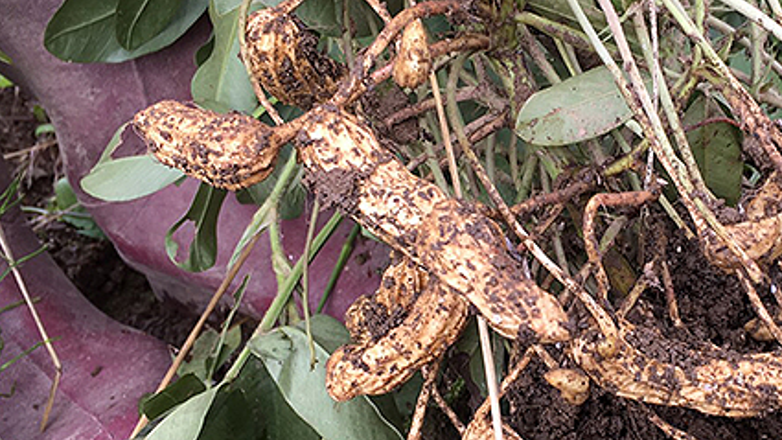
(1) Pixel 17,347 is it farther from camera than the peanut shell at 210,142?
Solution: Yes.
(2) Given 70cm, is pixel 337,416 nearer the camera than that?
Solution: Yes.
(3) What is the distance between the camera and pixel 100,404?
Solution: Approximately 41.9cm.
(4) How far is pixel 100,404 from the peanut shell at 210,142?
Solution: Approximately 15.6cm.
